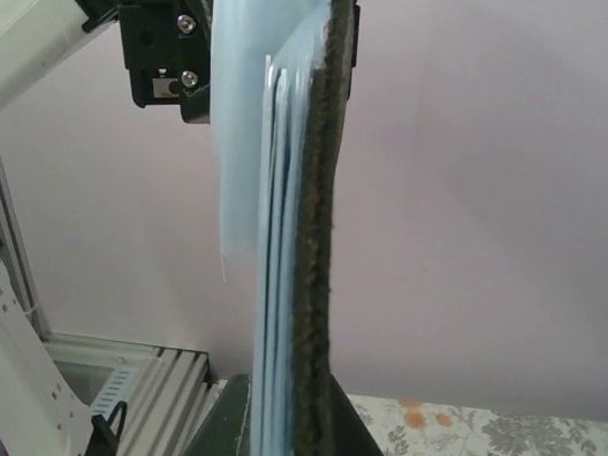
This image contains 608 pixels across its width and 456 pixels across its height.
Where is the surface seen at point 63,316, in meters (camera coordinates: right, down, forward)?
(-0.392, 0.144, 0.784)

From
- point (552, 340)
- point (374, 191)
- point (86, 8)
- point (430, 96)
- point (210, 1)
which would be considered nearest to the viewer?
point (210, 1)

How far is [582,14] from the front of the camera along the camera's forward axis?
50.7 centimetres

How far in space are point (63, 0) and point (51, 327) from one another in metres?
0.68

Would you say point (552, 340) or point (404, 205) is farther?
point (552, 340)

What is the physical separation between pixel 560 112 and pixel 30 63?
518mm

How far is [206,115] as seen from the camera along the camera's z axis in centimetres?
18.9

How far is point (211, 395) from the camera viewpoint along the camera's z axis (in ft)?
2.38

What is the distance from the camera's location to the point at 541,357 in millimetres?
691

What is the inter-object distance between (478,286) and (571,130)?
0.717ft

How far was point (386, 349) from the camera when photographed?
0.72 meters

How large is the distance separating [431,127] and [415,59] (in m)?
0.08

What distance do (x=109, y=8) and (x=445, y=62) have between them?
1.275ft

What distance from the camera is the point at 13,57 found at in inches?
10.39

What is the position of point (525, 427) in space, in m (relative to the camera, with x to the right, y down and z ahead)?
(0.292, 0.264, 0.668)

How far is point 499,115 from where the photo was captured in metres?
0.56

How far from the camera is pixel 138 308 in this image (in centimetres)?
75.7

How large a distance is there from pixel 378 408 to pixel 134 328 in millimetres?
393

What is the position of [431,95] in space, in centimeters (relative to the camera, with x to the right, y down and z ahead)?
(14.2, -14.9, 55.8)

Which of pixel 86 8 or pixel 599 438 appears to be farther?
pixel 599 438

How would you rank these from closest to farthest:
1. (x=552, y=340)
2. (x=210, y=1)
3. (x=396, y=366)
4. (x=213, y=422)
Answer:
(x=213, y=422) → (x=210, y=1) → (x=552, y=340) → (x=396, y=366)

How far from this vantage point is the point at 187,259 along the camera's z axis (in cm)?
70.4

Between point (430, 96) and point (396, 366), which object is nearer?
point (430, 96)
